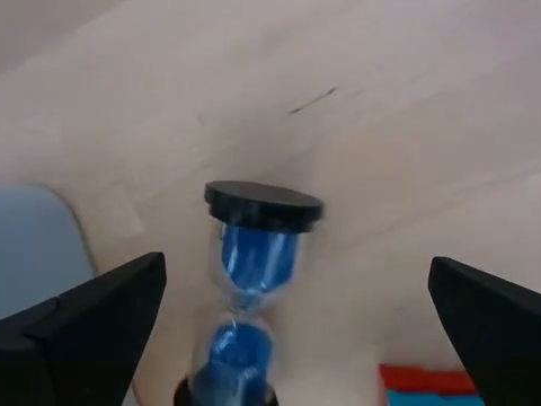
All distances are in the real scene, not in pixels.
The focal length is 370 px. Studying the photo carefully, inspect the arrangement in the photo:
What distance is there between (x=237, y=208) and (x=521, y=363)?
8.8cm

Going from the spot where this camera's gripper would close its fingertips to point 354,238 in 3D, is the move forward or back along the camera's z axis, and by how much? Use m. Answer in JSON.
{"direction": "forward", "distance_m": 0.056}

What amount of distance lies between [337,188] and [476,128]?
0.062 metres

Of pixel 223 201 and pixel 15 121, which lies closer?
pixel 223 201

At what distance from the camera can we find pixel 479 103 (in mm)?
151

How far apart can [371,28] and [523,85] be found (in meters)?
0.065

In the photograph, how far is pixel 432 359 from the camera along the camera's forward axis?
6.81 inches

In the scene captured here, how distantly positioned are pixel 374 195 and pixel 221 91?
0.266ft

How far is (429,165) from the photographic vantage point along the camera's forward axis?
157 millimetres

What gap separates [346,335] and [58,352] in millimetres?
141

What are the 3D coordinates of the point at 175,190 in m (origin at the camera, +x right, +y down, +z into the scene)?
(-0.045, -0.006, 0.169)

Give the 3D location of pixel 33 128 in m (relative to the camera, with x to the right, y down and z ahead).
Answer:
(-0.113, -0.036, 0.170)

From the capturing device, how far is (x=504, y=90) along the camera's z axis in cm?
14.9

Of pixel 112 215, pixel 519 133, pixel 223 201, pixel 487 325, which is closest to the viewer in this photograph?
pixel 487 325

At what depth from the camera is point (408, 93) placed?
0.499 feet

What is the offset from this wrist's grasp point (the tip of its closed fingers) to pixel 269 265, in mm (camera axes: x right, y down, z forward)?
(-8, 3, 25)

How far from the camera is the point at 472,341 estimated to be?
88 millimetres

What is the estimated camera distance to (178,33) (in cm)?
15.6

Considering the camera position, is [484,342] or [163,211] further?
[163,211]

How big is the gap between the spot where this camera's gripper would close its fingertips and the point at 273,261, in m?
0.026

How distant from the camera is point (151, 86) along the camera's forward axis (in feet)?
0.529

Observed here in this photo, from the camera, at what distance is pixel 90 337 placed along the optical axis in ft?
0.228

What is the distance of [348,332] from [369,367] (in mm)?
21

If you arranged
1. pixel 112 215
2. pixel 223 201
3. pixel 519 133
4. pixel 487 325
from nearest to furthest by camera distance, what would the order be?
pixel 487 325 < pixel 223 201 < pixel 519 133 < pixel 112 215

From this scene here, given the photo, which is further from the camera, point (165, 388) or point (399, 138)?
point (165, 388)

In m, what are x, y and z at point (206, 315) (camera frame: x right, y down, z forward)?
(-0.032, 0.056, 0.180)

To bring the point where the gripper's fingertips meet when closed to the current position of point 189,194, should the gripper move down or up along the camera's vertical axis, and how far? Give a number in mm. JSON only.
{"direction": "up", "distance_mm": 24}
